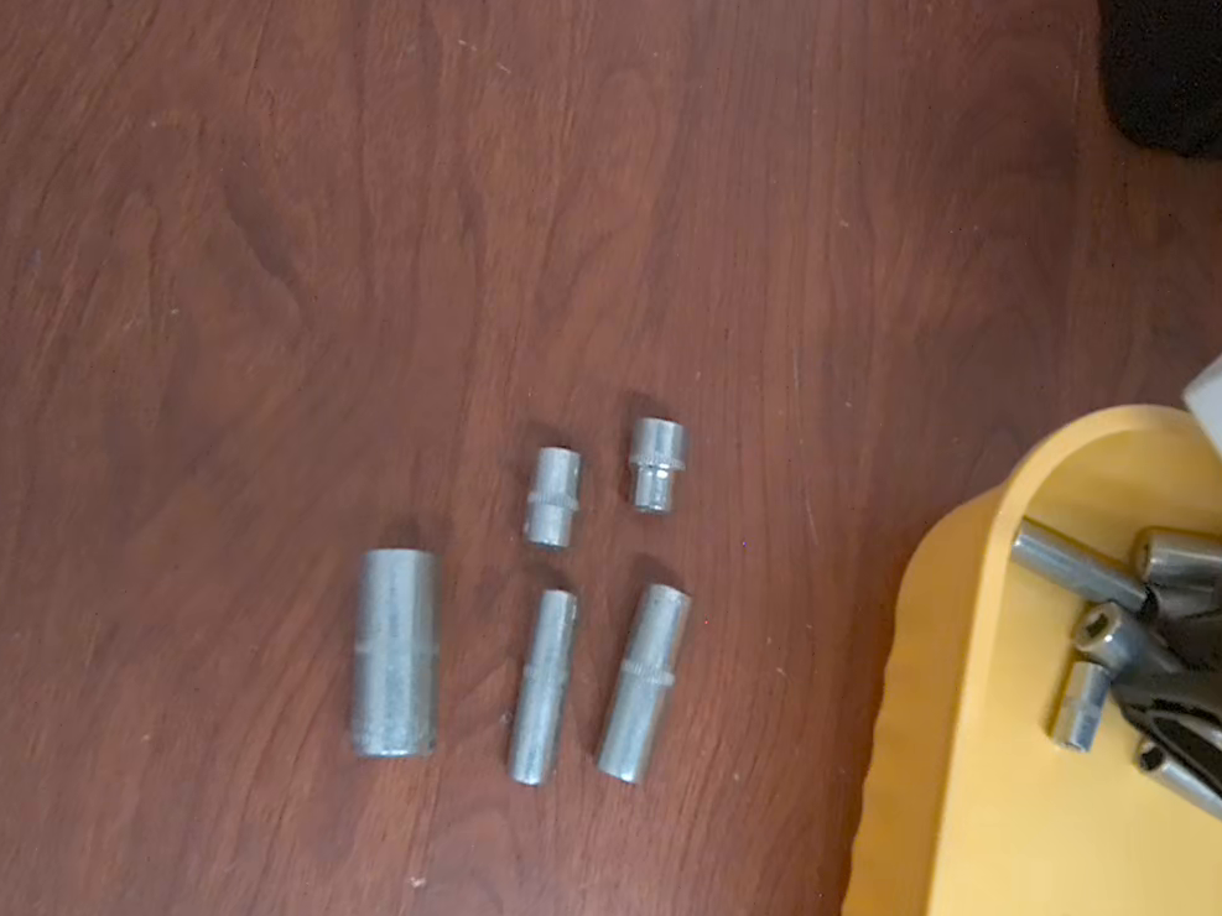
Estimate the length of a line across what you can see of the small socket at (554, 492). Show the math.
Real size ~ 2.5 cm
Opposite edges: (546, 547), (562, 447)
Size in pixels = sqrt((562 - 546)**2 + (547 - 447)**2) = 101 px
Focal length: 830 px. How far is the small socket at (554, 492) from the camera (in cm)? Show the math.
Distance from the camera = focal length * real size / size in pixels = 830 * 2.5 / 101 = 20.5 cm
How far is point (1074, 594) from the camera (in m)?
0.262
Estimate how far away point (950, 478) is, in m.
0.261
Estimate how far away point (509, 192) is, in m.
0.241
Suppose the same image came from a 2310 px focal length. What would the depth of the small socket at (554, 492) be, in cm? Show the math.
Distance from the camera = focal length * real size / size in pixels = 2310 * 2.5 / 101 = 57.2 cm
